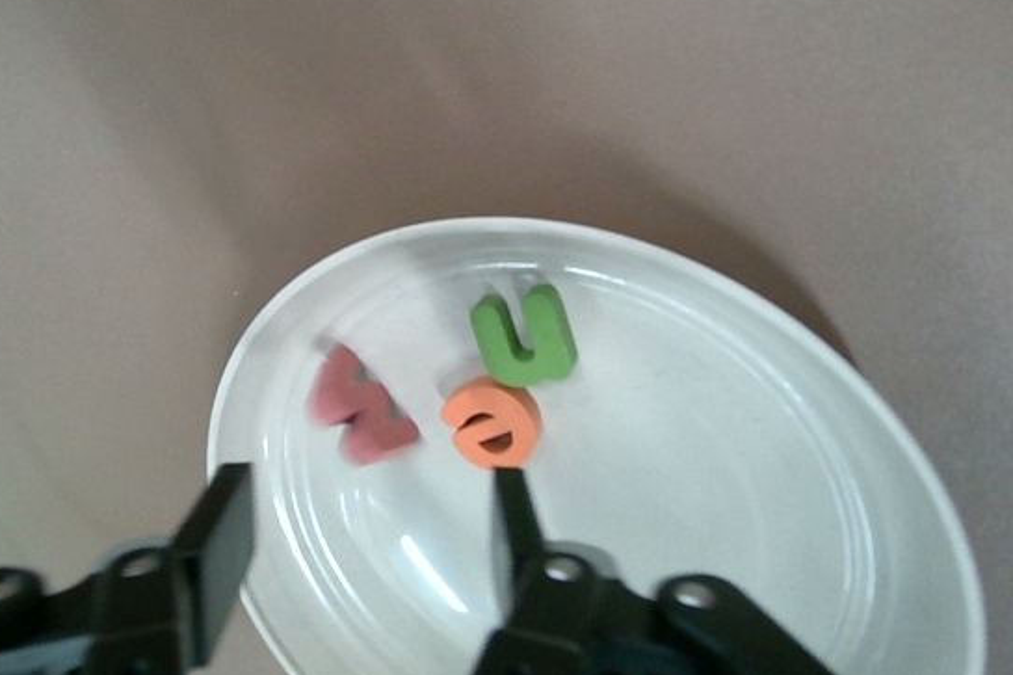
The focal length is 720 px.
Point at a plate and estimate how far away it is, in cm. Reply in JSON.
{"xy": [712, 443], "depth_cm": 17.9}
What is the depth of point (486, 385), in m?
0.192
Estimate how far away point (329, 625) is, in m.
0.241
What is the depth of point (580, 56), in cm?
16.9
